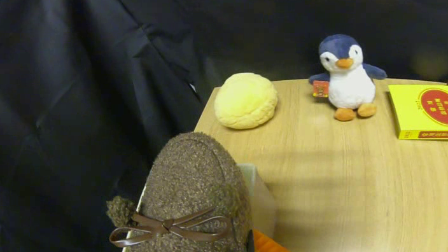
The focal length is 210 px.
Moving the penguin plush toy toward the storage box @ (263,204): is that a move to the left or to the right in this view?
Left
Say whether the yellow round plush appears up or down from the storage box @ (263,204) in the image.
Up
Would a robot that picked up the yellow round plush and carried it to the storage box @ (263,204) need to move it farther from the camera or closer to the camera?
Closer
